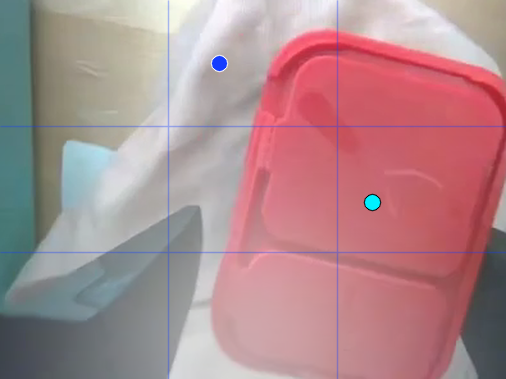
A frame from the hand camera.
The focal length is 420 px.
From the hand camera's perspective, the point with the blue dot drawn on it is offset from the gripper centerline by 1.3 inches up.
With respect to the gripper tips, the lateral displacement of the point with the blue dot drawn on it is 1.3 inches to the left.
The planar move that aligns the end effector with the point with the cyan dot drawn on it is 0.2 inches to the right and 0.8 inches up.
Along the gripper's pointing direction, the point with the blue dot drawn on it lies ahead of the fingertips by 2.2 inches.
